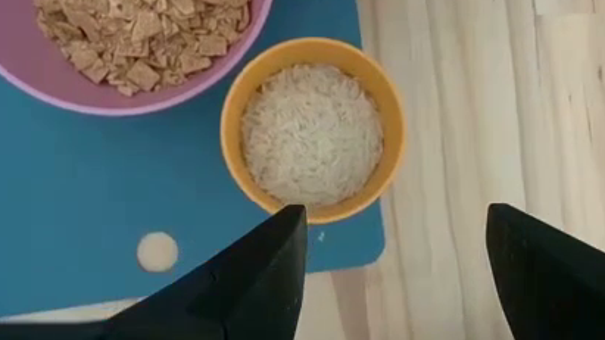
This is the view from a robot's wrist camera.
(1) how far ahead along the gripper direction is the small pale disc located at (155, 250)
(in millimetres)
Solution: 151 millimeters
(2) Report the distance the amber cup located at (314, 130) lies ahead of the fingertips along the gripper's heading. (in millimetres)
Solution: 120 millimeters
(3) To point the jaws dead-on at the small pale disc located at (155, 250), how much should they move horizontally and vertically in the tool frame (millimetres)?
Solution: left by 133 millimeters / down by 108 millimeters
